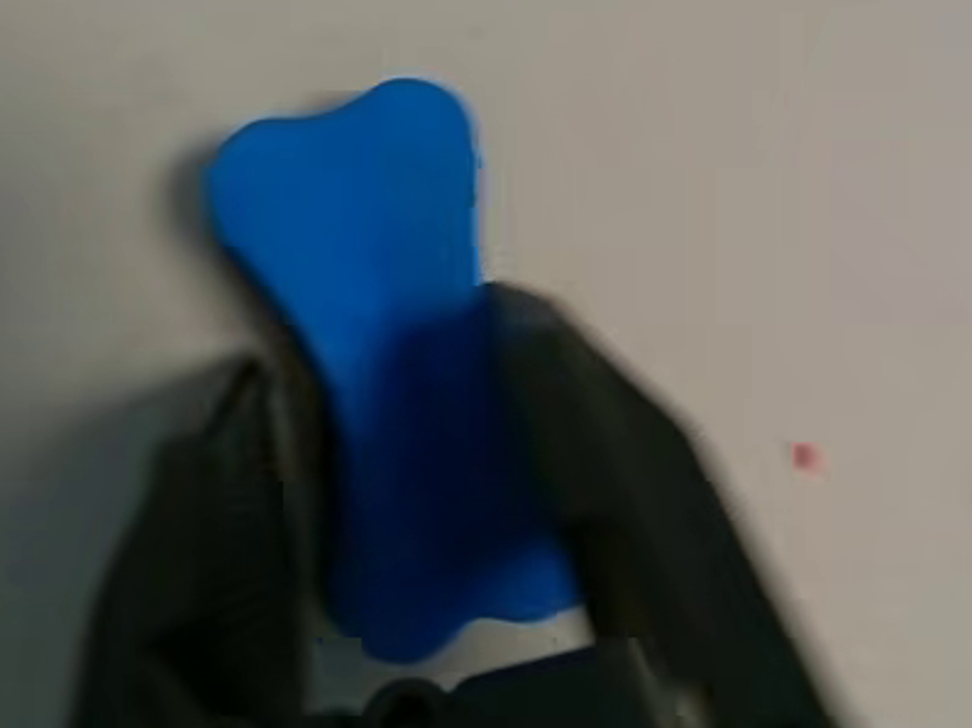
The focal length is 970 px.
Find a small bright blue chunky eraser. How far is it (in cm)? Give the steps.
Location: (401, 362)
Edges: (322, 113), (482, 616)
Size in pixels = √((482 - 322)² + (616 - 113)²) = 528 px
Real size ≈ 7.1 cm
Depth = focal length · real size / size in pixels = 970 · 7.1 / 528 = 13.0 cm
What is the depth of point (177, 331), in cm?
15.4
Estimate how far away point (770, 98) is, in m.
0.162
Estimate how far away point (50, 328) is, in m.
0.153
